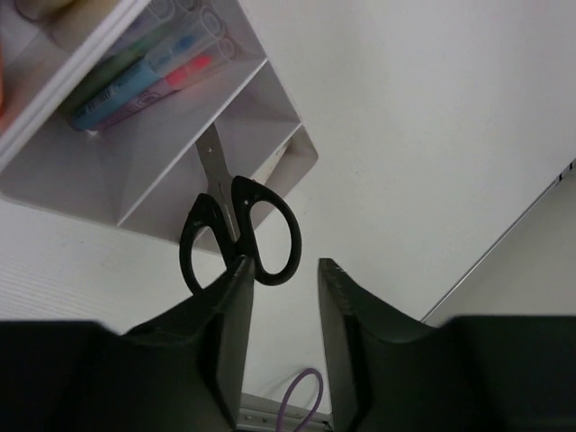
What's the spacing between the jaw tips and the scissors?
Roughly 5.6cm.
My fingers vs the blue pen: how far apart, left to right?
Best guess: 3.3cm left.
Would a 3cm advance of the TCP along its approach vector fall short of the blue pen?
yes
